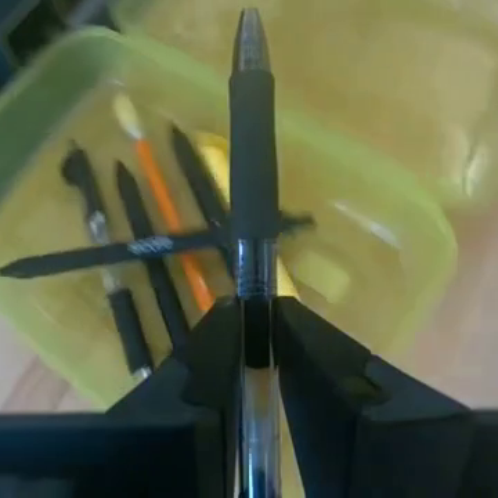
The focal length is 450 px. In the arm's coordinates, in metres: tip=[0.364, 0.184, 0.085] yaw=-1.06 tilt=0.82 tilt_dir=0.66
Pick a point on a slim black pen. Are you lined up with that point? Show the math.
Slim black pen: at (246, 181)
Where the gripper would land, going straight down: (258, 326)
Error right in the image ≈ 0.000 m
Error up in the image ≈ 0.026 m
Image right, in the arm's axes = (cos(yaw), sin(yaw)) = (cos(-1.06), sin(-1.06)) = (0.489, -0.872)
Image up, in the arm's axes = (-sin(yaw), cos(yaw)) = (0.872, 0.489)
Move = error right × image right + error up × image up = 0.000 × (0.489, -0.872) + 0.026 × (0.872, 0.489) = (0.023, 0.013) m
Goal = tip + move = (0.364, 0.184) + (0.023, 0.013) = (0.387, 0.197) m
Length of the move = √(0.023² + 0.013²) = 0.026 m
Lined up (within 0.02 m)? 0.026 ≥ 0.02, so no
